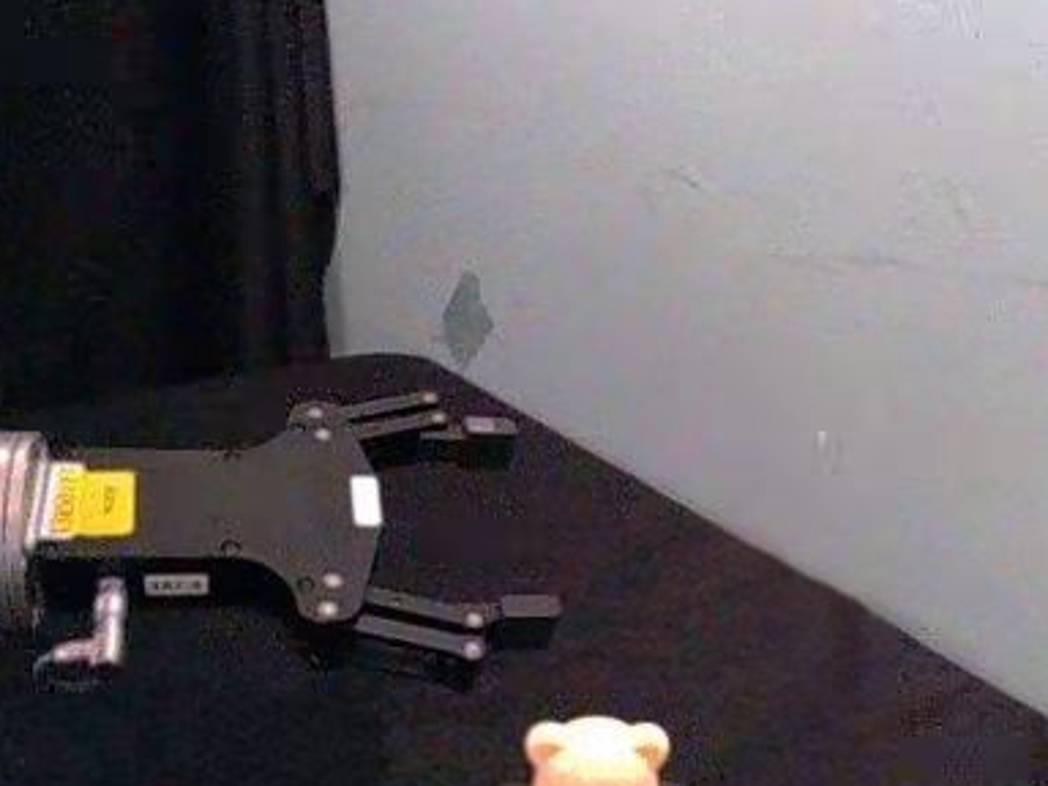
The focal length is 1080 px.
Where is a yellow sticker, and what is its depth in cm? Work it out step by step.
Pixel: (91, 503)
Edges: (50, 502), (135, 502)
Apparent size = 135 − 50 = 85 px
True size ≈ 2.3 cm
Depth = focal length × true size ÷ apparent size = 1080 × 2.3 ÷ 85 = 29.2 cm
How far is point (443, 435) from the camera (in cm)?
35.9
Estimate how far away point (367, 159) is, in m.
0.859
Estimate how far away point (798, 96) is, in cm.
50.3
